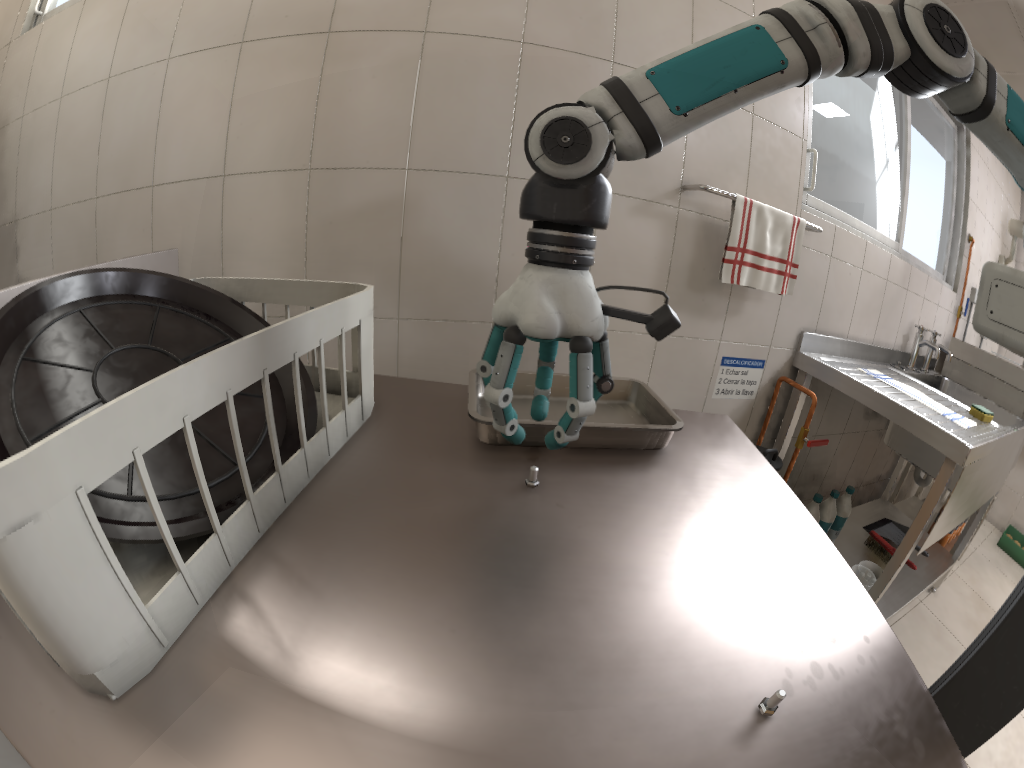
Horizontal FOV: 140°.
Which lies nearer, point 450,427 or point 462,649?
point 462,649

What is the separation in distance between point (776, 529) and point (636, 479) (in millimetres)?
171

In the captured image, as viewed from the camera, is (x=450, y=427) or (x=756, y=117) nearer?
(x=450, y=427)

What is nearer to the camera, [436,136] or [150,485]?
[150,485]

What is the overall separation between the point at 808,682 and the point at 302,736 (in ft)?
1.097

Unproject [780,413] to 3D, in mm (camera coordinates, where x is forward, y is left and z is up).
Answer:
(1120, -839, -92)

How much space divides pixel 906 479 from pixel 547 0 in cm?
272.8

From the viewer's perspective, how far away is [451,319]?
840 mm

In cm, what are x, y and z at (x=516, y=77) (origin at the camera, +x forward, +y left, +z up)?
(67.1, -0.9, 60.3)

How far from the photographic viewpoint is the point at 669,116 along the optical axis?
0.857 feet

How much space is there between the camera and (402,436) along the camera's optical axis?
1.601 feet

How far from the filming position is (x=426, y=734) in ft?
0.566

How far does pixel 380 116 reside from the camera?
0.658m

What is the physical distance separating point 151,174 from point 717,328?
1.384 m

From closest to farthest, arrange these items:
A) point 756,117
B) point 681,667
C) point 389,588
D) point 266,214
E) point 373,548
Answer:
1. point 681,667
2. point 389,588
3. point 373,548
4. point 266,214
5. point 756,117

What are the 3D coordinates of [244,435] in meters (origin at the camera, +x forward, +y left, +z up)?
(0.380, 0.285, -0.055)

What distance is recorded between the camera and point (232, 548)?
255 mm

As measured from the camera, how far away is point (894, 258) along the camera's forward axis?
100.0 centimetres

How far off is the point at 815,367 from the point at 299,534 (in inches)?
48.78

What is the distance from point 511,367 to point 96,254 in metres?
1.055

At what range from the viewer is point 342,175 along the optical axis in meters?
0.690

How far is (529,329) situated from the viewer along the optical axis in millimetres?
322

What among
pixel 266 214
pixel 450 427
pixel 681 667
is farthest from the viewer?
pixel 266 214
